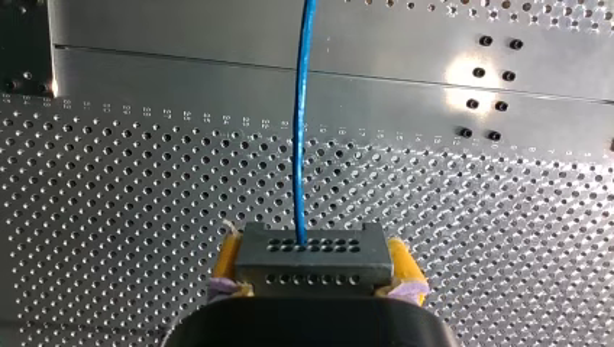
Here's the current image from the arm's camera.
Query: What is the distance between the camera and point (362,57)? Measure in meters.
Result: About 0.427 m.
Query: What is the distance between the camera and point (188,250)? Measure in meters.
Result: About 0.490 m.
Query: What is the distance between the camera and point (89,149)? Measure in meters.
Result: About 0.456 m.
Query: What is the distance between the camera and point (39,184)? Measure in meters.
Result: About 0.464 m.
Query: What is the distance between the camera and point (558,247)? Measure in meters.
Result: About 0.493 m.
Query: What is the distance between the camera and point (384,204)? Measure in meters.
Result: About 0.475 m.
